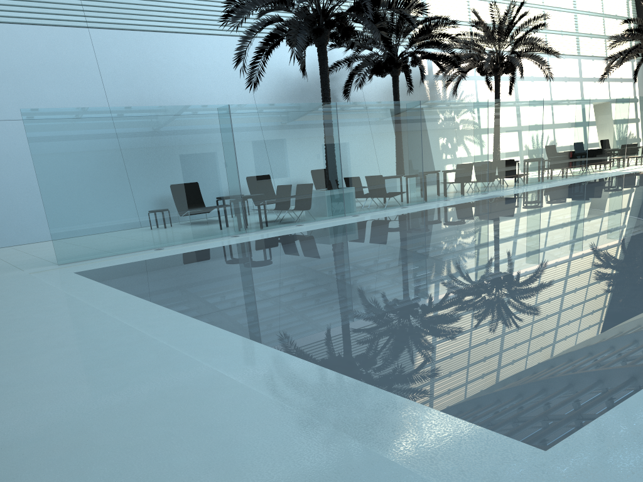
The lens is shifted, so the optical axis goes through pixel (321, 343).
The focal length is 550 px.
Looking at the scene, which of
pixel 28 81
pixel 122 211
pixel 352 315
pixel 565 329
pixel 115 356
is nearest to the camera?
pixel 565 329

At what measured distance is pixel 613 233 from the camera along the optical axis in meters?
7.88

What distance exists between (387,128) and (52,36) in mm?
9809

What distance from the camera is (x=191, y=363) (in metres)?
3.97

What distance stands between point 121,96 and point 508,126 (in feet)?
38.5

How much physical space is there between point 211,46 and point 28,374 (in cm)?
1717

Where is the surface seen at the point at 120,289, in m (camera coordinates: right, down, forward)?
(-2.68, -0.71, 7.30)

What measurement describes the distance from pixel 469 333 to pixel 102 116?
8.69 metres

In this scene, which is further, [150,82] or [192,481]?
[150,82]

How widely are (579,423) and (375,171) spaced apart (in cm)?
1227

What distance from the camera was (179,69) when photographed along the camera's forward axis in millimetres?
17369

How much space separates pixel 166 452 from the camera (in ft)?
8.88

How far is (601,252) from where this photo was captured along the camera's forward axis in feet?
21.7

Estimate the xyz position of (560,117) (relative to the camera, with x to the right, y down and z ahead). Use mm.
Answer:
(7976, -7520, 18276)

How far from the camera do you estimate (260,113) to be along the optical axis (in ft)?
38.6

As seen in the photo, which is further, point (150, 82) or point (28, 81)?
point (150, 82)

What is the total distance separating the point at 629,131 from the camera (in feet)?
69.3

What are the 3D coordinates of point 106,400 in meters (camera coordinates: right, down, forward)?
(-1.35, 0.36, 3.44)

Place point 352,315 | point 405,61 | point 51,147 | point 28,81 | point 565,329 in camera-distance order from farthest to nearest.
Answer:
1. point 405,61
2. point 28,81
3. point 51,147
4. point 352,315
5. point 565,329

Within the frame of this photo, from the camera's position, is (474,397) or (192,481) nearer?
(192,481)

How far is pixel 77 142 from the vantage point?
9.76 metres

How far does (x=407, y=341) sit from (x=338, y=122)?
10326 mm

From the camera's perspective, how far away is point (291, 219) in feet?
41.9
